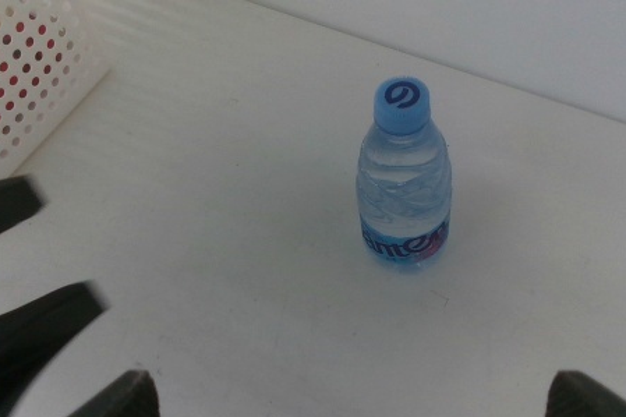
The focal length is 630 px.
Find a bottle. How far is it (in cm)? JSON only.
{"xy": [405, 173], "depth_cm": 39.3}
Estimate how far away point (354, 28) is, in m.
0.605
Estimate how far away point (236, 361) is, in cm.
45.7
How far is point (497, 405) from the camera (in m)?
0.423
